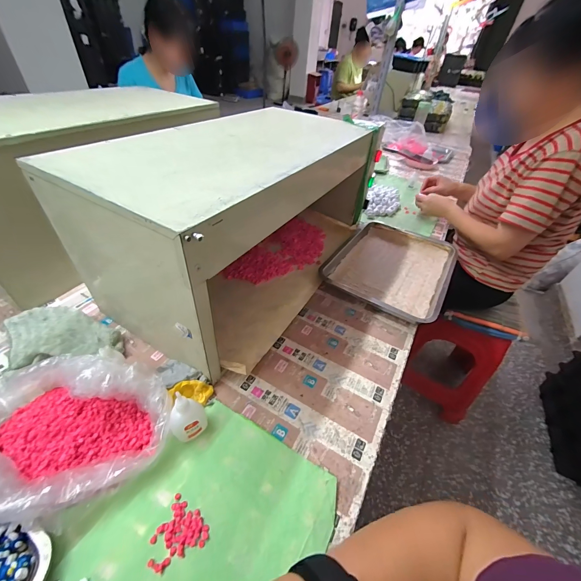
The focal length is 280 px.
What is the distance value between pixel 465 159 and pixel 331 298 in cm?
140.7

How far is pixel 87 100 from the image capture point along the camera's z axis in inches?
22.91

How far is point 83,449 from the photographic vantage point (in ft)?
1.165

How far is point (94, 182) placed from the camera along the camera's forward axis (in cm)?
31.8

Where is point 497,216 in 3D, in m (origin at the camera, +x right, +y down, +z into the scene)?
(0.544, -0.193, 0.731)

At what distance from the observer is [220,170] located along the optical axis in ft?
1.266

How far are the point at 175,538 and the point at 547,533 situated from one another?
4.023 ft

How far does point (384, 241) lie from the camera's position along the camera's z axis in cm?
79.7

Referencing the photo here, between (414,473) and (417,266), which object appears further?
(414,473)

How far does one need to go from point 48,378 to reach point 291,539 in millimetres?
404

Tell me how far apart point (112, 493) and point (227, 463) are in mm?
135

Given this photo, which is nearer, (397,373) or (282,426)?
(282,426)

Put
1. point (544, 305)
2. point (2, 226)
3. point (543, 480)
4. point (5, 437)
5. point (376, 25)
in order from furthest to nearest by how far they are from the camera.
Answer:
1. point (544, 305)
2. point (376, 25)
3. point (543, 480)
4. point (2, 226)
5. point (5, 437)

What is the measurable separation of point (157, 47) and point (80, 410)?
4.340 ft

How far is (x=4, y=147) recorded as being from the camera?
42.6 cm

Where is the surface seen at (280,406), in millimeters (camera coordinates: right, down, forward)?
(-15, 180, 431)

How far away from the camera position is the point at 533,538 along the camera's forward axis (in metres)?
0.887

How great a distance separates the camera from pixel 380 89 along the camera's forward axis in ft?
5.267

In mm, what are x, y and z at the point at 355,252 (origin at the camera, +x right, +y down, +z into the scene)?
(174, -101, 742)

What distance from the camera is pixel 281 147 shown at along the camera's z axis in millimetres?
494

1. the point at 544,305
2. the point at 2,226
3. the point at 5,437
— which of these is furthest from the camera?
the point at 544,305

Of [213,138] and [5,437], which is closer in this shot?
[5,437]

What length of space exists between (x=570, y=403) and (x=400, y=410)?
0.575 meters
